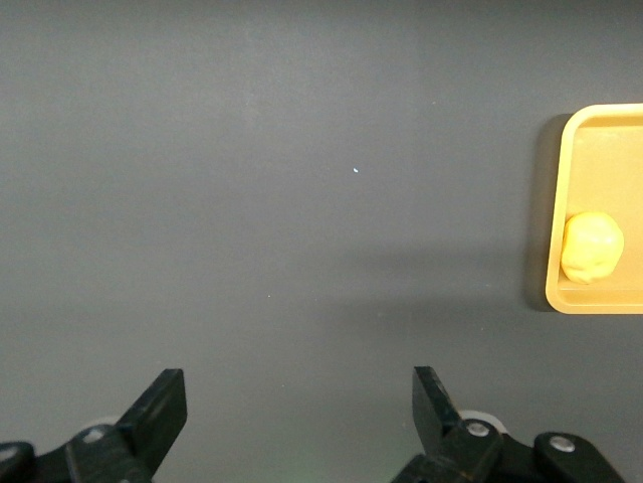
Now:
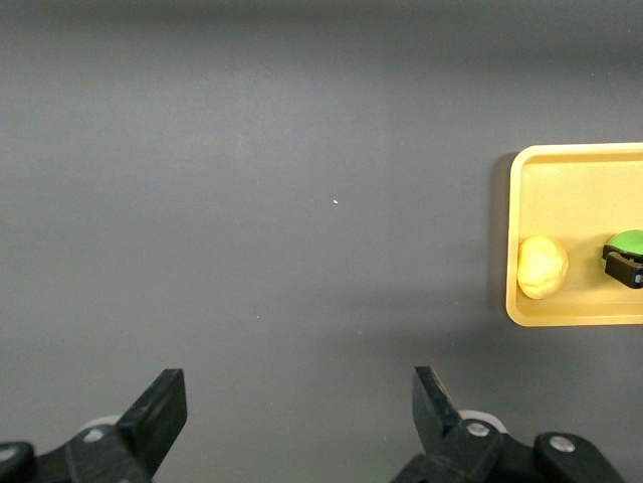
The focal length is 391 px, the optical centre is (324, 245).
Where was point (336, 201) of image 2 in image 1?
[356, 170]
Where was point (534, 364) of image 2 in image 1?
[573, 354]
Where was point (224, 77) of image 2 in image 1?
[229, 25]
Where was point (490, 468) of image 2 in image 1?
on the gripper
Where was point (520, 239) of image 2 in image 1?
[568, 216]
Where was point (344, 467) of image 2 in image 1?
[359, 452]
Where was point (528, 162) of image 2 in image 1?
[584, 125]
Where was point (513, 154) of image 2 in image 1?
[566, 115]
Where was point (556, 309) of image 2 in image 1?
[602, 295]
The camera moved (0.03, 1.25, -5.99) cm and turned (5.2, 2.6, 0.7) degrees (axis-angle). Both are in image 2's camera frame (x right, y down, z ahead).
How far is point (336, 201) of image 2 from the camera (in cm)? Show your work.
Match in image 1: (356, 170)
Lens distortion: small
With the camera's turn undone = (356, 170) rotated by (-5.2, -2.6, -0.7) degrees = (337, 206)
Disparity in y = 206 − 201 = 5 px, too small to triangulate
Estimated depth ≈ 58.4 cm
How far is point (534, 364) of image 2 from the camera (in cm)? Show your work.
Match in image 1: (573, 354)
Lens distortion: small
With the camera's turn undone = (573, 354) rotated by (-5.2, -2.6, -0.7) degrees = (557, 387)
Disparity in x = 557 − 534 = 23 px
Pixels from centre = 557 − 324 = 233 px
Depth = (focal length × move right − pixels from centre × move ahead) ÷ disparity = (391 × 0.03 − 233 × (-5.99)) ÷ 23 = (11.73 − (-1395.67)) ÷ 23 = 1407.4 ÷ 23 = 61.2 cm
